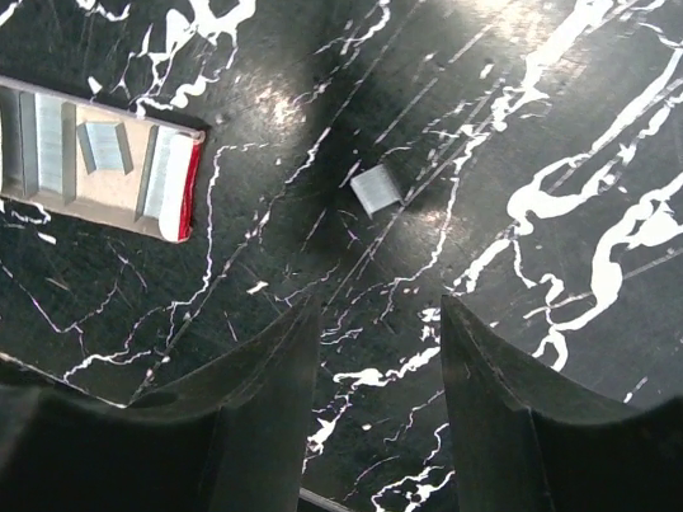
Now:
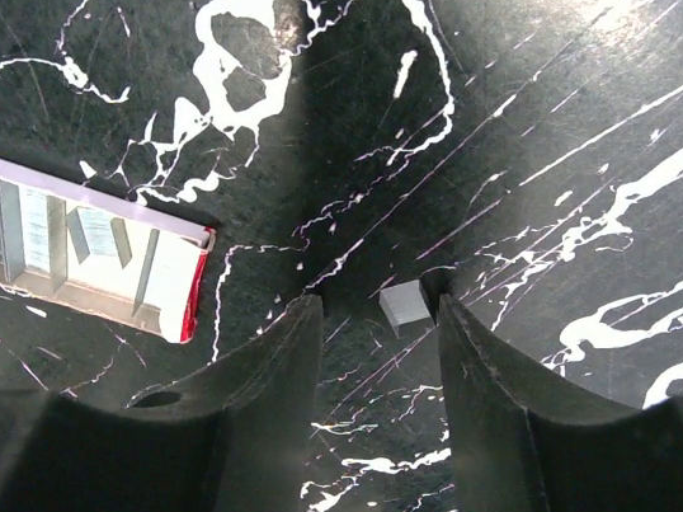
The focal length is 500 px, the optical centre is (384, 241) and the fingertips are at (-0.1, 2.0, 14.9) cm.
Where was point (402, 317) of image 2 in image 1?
[372, 205]
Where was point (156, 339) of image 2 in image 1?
[157, 247]
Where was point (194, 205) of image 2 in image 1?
[186, 110]
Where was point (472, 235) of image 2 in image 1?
[419, 114]
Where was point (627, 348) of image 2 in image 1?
[567, 215]
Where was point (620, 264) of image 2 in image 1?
[544, 130]
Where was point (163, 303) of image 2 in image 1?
[160, 212]
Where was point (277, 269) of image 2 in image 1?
[259, 167]
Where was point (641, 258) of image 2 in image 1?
[560, 121]
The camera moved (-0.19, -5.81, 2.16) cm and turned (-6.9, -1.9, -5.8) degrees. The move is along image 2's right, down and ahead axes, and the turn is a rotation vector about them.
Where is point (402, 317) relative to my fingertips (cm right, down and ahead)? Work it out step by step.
In image 1: (372, 205)
Lens distortion: small
Corrected for the turn = (372, 205) rotated by (6.9, 1.9, 5.8) degrees = (395, 144)
Disparity in y = 144 - 317 = -173 px
Pixels from centre = 144 - 241 = -97 px
Depth = (focal length · move down - pixels from centre · move ahead) / disparity = (500 · (-5.81) - (-97) · 2.16) / (-173) = (-2905 - (-209.52)) / (-173) = -2695.48 / (-173) = 15.6 cm
Right of the camera = (x - centre x) · depth / focal length = (402 - 384) · 15.6 / 500 = 0.6 cm
Down from the camera = (y - centre y) · depth / focal length = (317 - 241) · 15.6 / 500 = 2.4 cm
Offset = (right, down, depth) - fingertips = (0.6, 2.4, 15.6) - (-0.1, 2.0, 14.9) = (0.7, 0.4, 0.7) cm
Would closing now pinch that exact spot? yes
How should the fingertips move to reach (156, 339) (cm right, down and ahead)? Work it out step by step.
In image 1: (157, 247)
Lens distortion: small
Corrected for the turn = (157, 247) rotated by (6.9, 1.9, 5.8) degrees = (178, 165)
Disparity in y = 165 - 339 = -174 px
Pixels from centre = 165 - 241 = -76 px
Depth = (focal length · move down - pixels from centre · move ahead) / disparity = (500 · (-5.81) - (-76) · 2.16) / (-174) = (-2905 - (-164.16)) / (-174) = -2740.84 / (-174) = 15.8 cm
Right of the camera = (x - centre x) · depth / focal length = (156 - 384) · 15.8 / 500 = -7.2 cm
Down from the camera = (y - centre y) · depth / focal length = (339 - 241) · 15.8 / 500 = 3.1 cm
Offset = (right, down, depth) - fingertips = (-7.2, 3.1, 15.8) - (-0.1, 2.0, 14.9) = (-7.1, 1.1, 0.9) cm
Would closing now pinch that exact spot? no
